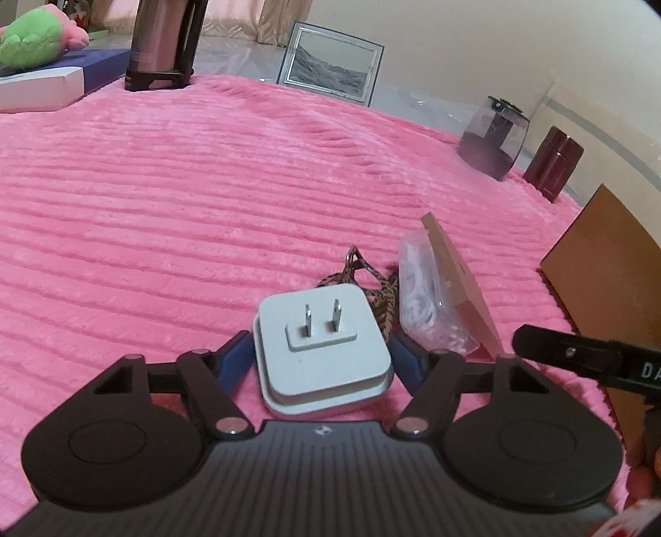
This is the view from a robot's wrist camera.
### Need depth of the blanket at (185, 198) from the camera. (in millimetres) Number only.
225

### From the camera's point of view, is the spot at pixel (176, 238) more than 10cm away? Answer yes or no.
yes

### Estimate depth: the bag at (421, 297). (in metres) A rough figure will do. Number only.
0.17

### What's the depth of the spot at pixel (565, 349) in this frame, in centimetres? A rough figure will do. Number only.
11

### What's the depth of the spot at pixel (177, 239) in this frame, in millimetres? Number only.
193

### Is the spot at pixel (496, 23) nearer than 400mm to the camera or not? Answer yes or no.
no

